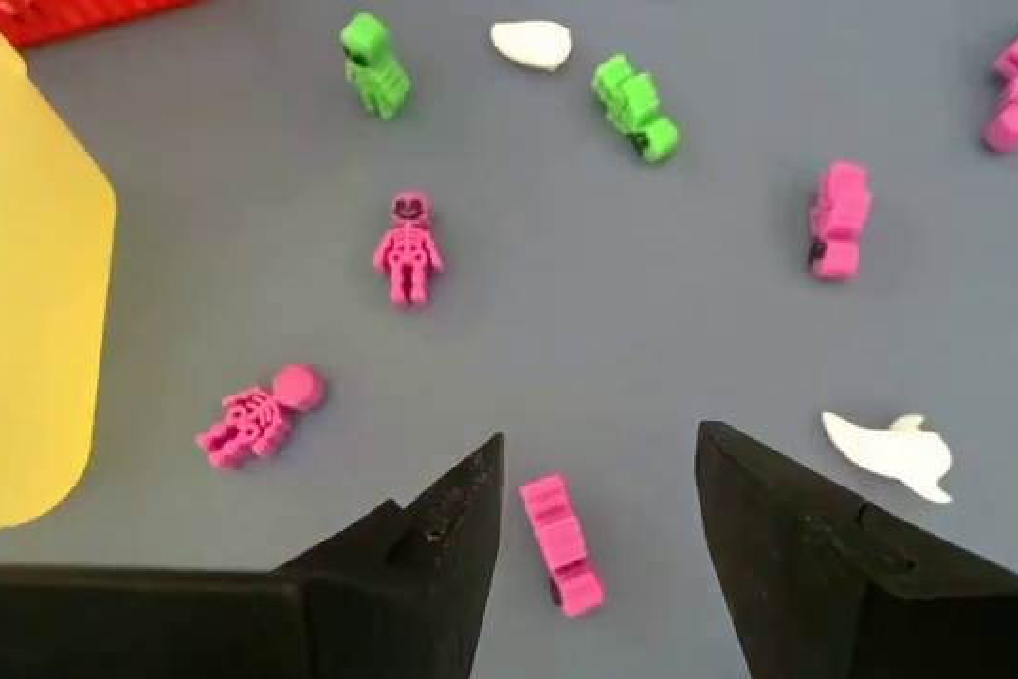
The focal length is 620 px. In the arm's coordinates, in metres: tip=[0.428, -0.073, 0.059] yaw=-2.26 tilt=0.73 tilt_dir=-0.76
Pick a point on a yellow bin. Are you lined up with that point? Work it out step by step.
Yellow bin: at (4, 306)
Where the gripper would land, going straight down: (557, 498)
Offset right in the picture ≈ -0.130 m
Offset up in the picture ≈ 0.038 m
Picture right, in the arm's axes = (cos(yaw), sin(yaw)) = (cos(-2.26), sin(-2.26)) = (-0.636, -0.772)
Picture up, in the arm's axes = (-sin(yaw), cos(yaw)) = (0.772, -0.636)
Move = offset right × picture right + offset up × picture up = -0.130 × (-0.636, -0.772) + 0.038 × (0.772, -0.636) = (0.112, 0.076) m
Goal = tip + move = (0.428, -0.073) + (0.112, 0.076) = (0.540, 0.003) m
Distance to move = √(0.112² + 0.076²) = 0.135 m
Lined up (within 0.02 m)? 0.135 ≥ 0.02, so no
